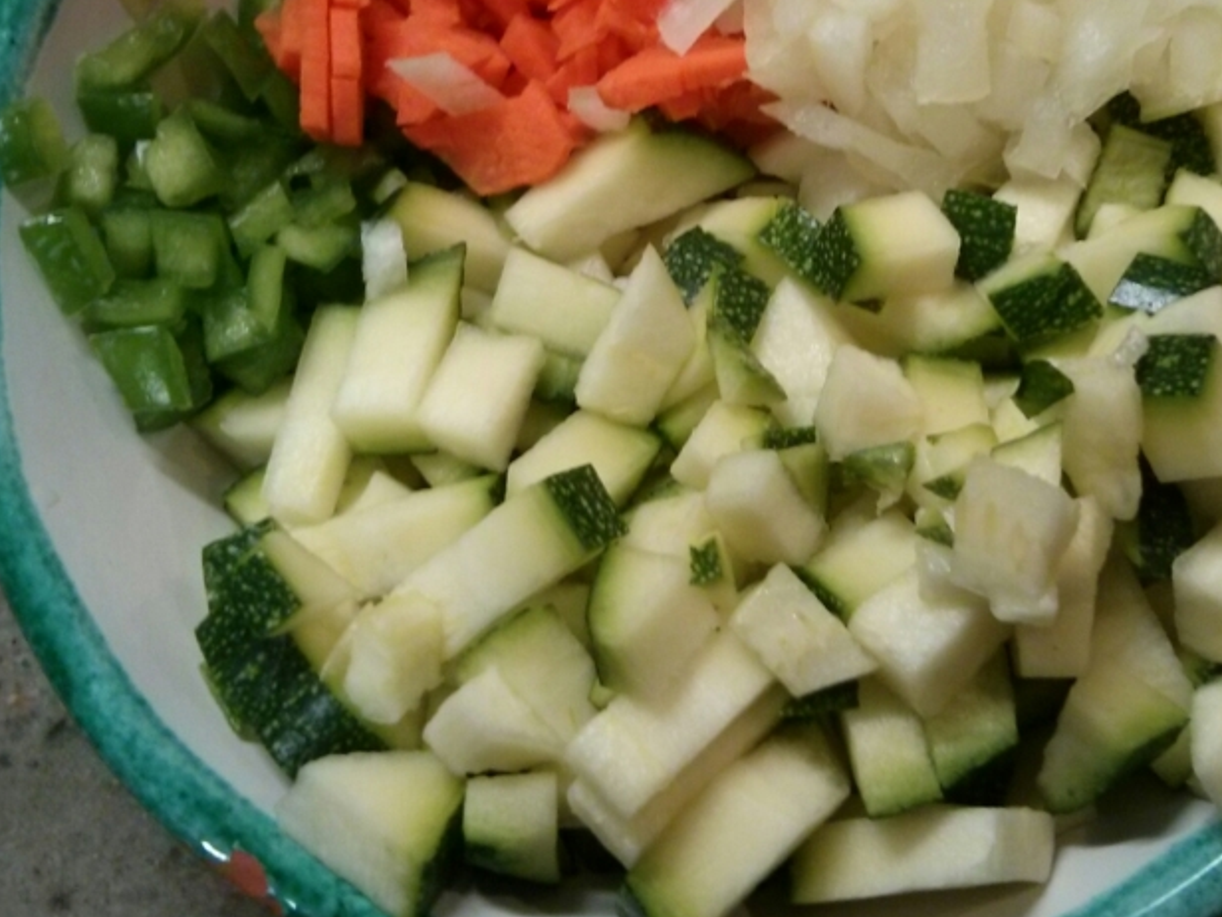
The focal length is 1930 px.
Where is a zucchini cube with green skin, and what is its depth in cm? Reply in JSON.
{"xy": [923, 854], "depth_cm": 25.8}
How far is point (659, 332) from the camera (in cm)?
27.7
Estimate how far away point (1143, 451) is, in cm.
25.7
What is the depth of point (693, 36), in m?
0.29
